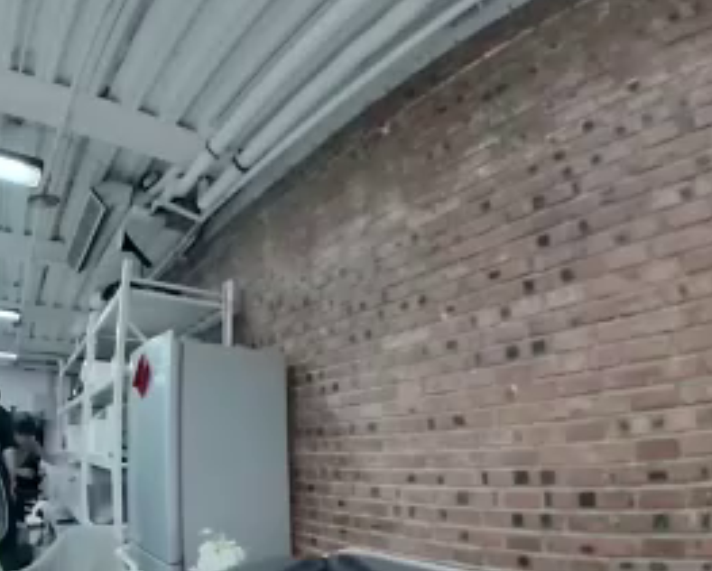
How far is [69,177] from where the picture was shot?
8.269 feet

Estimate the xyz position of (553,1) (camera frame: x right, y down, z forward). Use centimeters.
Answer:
(69.7, -102.2, 128.0)

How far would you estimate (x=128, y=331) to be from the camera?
1820 mm

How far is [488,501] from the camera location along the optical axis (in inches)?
41.74

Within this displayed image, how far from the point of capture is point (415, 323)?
55.56 inches

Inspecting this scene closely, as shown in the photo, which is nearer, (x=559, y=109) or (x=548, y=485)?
(x=548, y=485)

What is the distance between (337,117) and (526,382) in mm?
1504

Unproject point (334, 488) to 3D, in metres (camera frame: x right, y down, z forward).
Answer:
(-0.080, 0.799, 1.489)

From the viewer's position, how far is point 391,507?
1.284 meters

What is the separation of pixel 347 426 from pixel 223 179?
1493mm

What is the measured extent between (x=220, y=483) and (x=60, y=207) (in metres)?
2.685

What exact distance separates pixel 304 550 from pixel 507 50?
2.130m

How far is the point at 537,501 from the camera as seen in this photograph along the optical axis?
96.8cm

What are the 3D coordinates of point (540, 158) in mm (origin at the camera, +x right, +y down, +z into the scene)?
(564, -401, 1217)

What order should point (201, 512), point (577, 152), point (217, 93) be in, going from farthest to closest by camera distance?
point (217, 93) > point (201, 512) > point (577, 152)

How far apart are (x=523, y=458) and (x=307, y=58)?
159.9 cm

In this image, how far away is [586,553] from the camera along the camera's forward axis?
0.837 m

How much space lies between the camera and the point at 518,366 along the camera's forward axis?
1.116 metres

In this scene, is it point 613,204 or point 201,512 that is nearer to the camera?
point 613,204

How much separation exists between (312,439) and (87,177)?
2411 mm

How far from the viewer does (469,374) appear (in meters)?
1.218

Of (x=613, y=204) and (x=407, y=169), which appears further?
(x=407, y=169)

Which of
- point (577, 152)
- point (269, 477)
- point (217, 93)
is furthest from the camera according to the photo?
point (217, 93)
